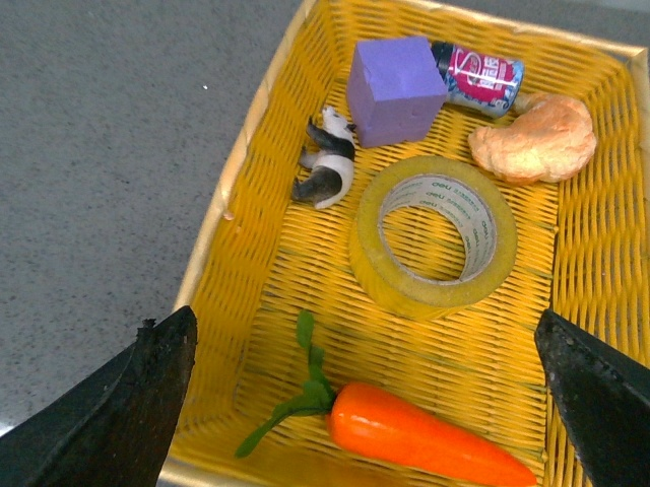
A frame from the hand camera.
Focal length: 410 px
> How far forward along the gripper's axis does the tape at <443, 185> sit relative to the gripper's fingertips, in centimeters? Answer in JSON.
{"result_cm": 19.8}
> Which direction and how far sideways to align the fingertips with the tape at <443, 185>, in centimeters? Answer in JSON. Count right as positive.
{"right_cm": 7.6}
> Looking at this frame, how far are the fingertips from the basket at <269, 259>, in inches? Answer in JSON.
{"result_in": 8.1}
